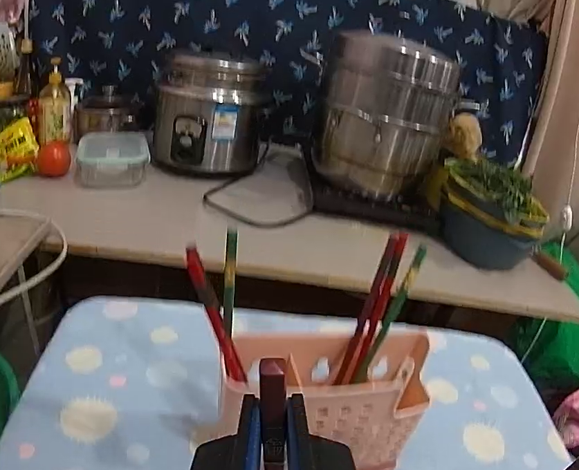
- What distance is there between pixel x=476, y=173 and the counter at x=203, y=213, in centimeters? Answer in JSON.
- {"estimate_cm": 52.6}
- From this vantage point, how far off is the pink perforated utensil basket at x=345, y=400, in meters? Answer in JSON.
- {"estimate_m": 0.300}
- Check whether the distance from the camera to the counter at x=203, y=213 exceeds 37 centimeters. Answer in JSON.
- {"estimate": true}
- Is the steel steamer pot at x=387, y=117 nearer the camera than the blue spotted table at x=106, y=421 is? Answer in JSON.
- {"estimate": false}
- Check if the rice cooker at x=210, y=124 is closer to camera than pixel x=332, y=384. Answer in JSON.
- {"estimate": false}
